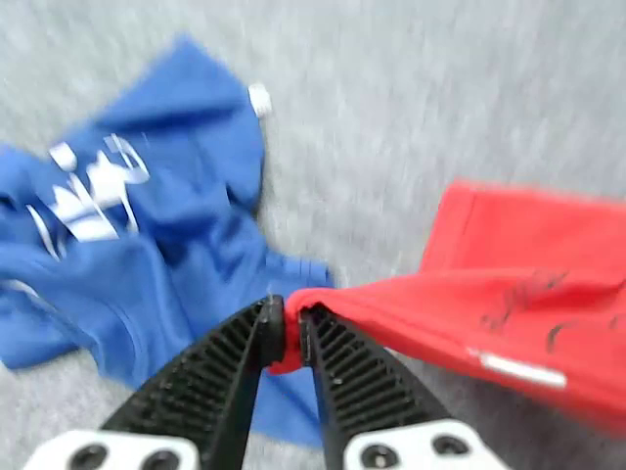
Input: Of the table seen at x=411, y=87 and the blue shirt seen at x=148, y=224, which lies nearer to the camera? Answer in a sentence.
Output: The blue shirt is nearer the lens.
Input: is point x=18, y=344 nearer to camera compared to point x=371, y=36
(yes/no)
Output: Yes.
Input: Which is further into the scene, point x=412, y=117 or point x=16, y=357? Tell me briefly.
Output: Probably point x=412, y=117.
